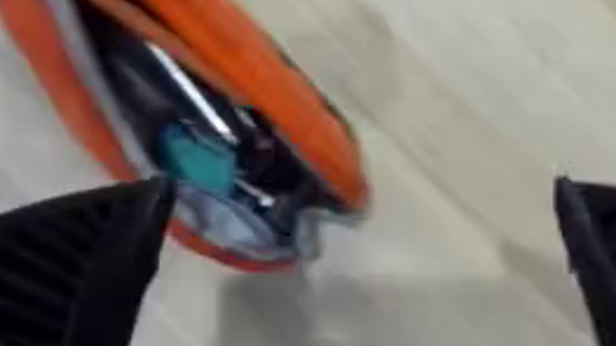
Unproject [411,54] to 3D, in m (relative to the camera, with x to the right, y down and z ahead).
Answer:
(0.055, -0.063, 0.450)

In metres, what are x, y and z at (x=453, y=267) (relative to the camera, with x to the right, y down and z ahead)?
(0.075, 0.049, 0.443)

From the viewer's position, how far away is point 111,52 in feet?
1.341

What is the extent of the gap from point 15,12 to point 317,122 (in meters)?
0.143

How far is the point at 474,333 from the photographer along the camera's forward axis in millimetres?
441

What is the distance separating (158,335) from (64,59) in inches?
6.09

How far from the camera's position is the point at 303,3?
45.2 centimetres

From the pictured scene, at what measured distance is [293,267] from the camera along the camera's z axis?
1.458ft

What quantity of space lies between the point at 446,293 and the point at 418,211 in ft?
0.145

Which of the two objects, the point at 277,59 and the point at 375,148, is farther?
the point at 375,148

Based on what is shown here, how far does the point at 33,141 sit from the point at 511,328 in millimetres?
264

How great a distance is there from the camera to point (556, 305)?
440mm

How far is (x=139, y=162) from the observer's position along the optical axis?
0.360 m

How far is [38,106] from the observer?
451 millimetres

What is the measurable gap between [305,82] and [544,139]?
132 millimetres

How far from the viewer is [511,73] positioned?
44.8 cm

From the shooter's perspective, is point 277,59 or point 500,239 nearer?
point 277,59

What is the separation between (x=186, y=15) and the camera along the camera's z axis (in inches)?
14.54

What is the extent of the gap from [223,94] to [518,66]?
0.160 m

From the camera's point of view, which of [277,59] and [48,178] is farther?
[48,178]

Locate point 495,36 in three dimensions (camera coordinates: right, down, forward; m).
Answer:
(0.100, -0.073, 0.450)
